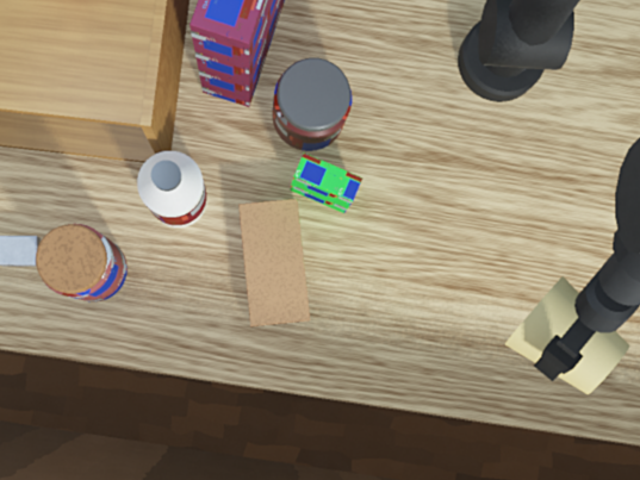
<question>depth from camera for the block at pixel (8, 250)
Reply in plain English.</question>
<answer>The camera is 95.8 cm from the block at pixel (8, 250).</answer>
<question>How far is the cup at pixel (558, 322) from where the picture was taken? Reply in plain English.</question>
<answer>Looks like 72.3 cm.</answer>
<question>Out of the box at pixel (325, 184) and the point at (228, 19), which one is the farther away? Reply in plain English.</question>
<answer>The box at pixel (325, 184) is the farther one.</answer>
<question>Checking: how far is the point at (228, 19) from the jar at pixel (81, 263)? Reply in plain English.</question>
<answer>Close to 27.8 cm.</answer>
